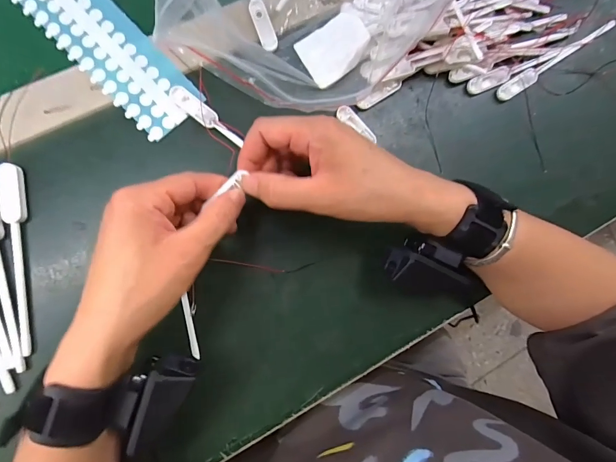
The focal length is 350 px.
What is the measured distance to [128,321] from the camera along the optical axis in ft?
0.65

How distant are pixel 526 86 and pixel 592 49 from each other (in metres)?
0.09

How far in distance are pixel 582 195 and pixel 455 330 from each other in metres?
0.81

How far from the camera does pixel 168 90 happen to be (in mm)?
301

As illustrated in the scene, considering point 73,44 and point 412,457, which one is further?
point 73,44

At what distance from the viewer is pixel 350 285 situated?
1.038ft

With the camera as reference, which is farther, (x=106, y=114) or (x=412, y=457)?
(x=106, y=114)

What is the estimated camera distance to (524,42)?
1.127 feet

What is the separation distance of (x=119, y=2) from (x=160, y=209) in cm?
20.7

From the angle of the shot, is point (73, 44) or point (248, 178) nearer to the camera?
point (248, 178)

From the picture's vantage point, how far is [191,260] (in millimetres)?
218

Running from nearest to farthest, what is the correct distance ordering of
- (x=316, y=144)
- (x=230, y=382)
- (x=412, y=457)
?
(x=316, y=144) < (x=412, y=457) < (x=230, y=382)

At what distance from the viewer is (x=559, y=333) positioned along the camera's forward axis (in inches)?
11.33

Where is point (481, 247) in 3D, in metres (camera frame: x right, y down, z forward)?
(0.125, 0.012, 0.255)

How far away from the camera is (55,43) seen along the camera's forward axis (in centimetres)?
29.5

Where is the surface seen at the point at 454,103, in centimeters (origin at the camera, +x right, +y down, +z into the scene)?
(14.0, -12.1, 34.0)

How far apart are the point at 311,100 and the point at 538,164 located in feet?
0.76

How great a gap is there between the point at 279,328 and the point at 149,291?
0.417ft

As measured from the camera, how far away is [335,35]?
31.2 cm

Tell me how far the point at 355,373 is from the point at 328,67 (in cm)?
26.6

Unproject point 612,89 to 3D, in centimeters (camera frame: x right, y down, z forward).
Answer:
(30.8, -14.3, 36.0)

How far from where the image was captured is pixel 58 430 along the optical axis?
0.635 feet

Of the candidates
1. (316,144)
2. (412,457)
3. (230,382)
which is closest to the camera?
(316,144)
